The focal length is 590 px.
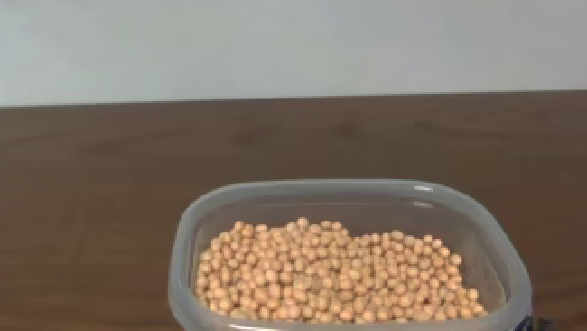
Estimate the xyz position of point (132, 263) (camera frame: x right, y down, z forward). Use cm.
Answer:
(-10.7, 6.5, 37.7)

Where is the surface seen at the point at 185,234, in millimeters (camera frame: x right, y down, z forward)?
(-54, 34, 286)

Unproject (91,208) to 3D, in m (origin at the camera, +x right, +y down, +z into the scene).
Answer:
(-0.155, 0.033, 0.432)

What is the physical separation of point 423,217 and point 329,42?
0.992 feet

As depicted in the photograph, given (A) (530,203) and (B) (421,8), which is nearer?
(A) (530,203)

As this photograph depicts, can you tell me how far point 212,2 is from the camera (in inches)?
22.19

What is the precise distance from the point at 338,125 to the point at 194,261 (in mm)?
301

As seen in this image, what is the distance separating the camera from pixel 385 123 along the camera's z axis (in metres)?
0.562

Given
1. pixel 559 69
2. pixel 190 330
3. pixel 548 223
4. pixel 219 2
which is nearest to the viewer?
pixel 190 330

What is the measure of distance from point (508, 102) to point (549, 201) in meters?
0.175

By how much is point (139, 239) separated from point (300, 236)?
0.141m

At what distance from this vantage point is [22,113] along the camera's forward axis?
1.931 feet

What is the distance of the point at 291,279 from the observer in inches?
11.19

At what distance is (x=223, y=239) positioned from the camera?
0.306m

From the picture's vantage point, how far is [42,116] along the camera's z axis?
57.9 centimetres

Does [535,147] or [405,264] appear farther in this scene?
[535,147]

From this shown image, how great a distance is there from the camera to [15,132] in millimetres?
545

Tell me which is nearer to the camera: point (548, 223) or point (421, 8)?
point (548, 223)

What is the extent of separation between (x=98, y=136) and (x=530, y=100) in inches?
16.42

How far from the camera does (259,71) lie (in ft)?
1.970

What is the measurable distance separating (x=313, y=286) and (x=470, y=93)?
404 mm

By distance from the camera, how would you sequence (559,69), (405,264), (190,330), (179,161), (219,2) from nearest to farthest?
(190,330), (405,264), (179,161), (219,2), (559,69)

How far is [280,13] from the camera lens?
0.575 metres
